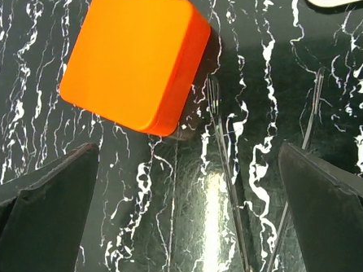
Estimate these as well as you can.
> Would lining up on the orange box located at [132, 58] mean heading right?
no
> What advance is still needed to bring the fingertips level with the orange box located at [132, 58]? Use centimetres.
That'd be 25.1 cm.
